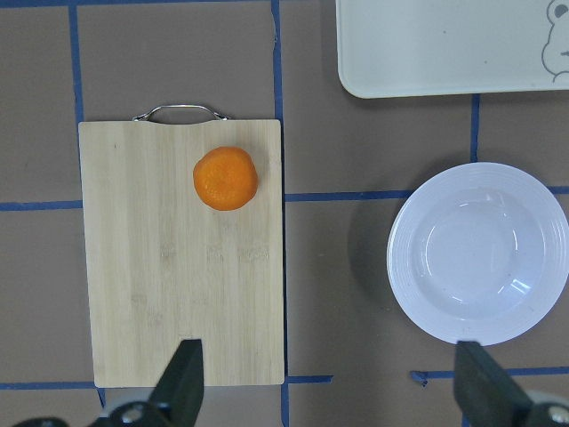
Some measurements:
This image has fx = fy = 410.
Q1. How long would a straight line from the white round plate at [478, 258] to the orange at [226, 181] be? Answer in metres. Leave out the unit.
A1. 0.330

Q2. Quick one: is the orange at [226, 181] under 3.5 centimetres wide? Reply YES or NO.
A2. NO

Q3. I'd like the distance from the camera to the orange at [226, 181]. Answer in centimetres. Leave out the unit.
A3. 43.3

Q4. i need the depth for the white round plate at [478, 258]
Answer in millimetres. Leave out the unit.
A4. 520

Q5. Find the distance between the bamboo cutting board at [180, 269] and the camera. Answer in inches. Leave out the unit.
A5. 20.0

